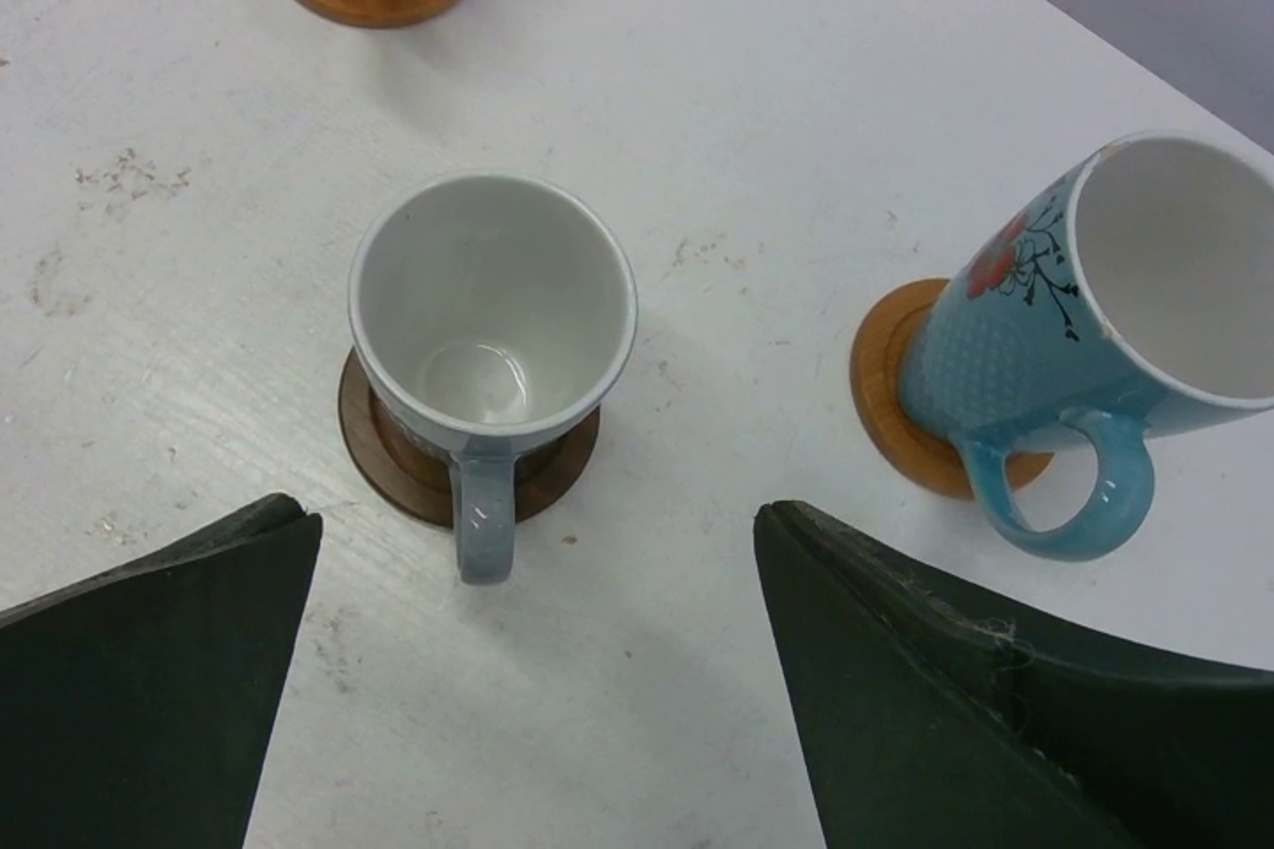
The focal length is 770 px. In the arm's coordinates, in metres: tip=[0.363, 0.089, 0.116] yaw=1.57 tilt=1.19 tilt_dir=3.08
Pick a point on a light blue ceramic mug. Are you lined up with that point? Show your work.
Light blue ceramic mug: at (1108, 336)
Going straight down, the gripper lands at: (507, 550)
Error right in the picture ~ 0.146 m
Error up in the picture ~ 0.051 m
Picture right, in the arm's axes = (cos(yaw), sin(yaw)) = (cos(1.57), sin(1.57)) = (0.001, 1.000)
Picture up, in the arm's axes = (-sin(yaw), cos(yaw)) = (-1.000, 0.001)
Move = error right * picture right + error up * picture up = 0.146 * (0.001, 1.000) + 0.051 * (-1.000, 0.001) = (-0.051, 0.146) m
Goal = tip + move = (0.363, 0.089) + (-0.051, 0.146) = (0.312, 0.235) m
Length of the move = sqrt((-0.051)**2 + 0.146**2) = 0.155 m
Lined up (within 0.02 m)? 0.155 >= 0.02, so no
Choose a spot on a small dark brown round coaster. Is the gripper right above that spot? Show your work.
Small dark brown round coaster: at (406, 473)
Going straight down, the gripper lands at: (507, 550)
Error right in the picture ~ -0.027 m
Error up in the picture ~ 0.034 m
Picture right, in the arm's axes = (cos(yaw), sin(yaw)) = (cos(1.57), sin(1.57)) = (0.001, 1.000)
Picture up, in the arm's axes = (-sin(yaw), cos(yaw)) = (-1.000, 0.001)
Move = error right * picture right + error up * picture up = -0.027 * (0.001, 1.000) + 0.034 * (-1.000, 0.001) = (-0.034, -0.027) m
Goal = tip + move = (0.363, 0.089) + (-0.034, -0.027) = (0.329, 0.062) m
Length of the move = sqrt((-0.034)**2 + (-0.027)**2) = 0.043 m
Lined up (within 0.02 m)? 0.043 >= 0.02, so no
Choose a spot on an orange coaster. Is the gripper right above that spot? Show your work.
Orange coaster: at (920, 455)
Going straight down, the gripper lands at: (507, 550)
Error right in the picture ~ 0.163 m
Error up in the picture ~ 0.048 m
Picture right, in the arm's axes = (cos(yaw), sin(yaw)) = (cos(1.57), sin(1.57)) = (0.001, 1.000)
Picture up, in the arm's axes = (-sin(yaw), cos(yaw)) = (-1.000, 0.001)
Move = error right * picture right + error up * picture up = 0.163 * (0.001, 1.000) + 0.048 * (-1.000, 0.001) = (-0.048, 0.163) m
Goal = tip + move = (0.363, 0.089) + (-0.048, 0.163) = (0.315, 0.252) m
Length of the move = sqrt((-0.048)**2 + 0.163**2) = 0.170 m
Lined up (within 0.02 m)? 0.170 >= 0.02, so no
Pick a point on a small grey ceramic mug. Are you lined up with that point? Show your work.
Small grey ceramic mug: at (494, 290)
Going straight down, the gripper lands at: (507, 550)
Error right in the picture ~ -0.003 m
Error up in the picture ~ 0.083 m
Picture right, in the arm's axes = (cos(yaw), sin(yaw)) = (cos(1.57), sin(1.57)) = (0.001, 1.000)
Picture up, in the arm's axes = (-sin(yaw), cos(yaw)) = (-1.000, 0.001)
Move = error right * picture right + error up * picture up = -0.003 * (0.001, 1.000) + 0.083 * (-1.000, 0.001) = (-0.083, -0.003) m
Goal = tip + move = (0.363, 0.089) + (-0.083, -0.003) = (0.280, 0.086) m
Length of the move = sqrt((-0.083)**2 + (-0.003)**2) = 0.083 m
Lined up (within 0.02 m)? 0.083 >= 0.02, so no
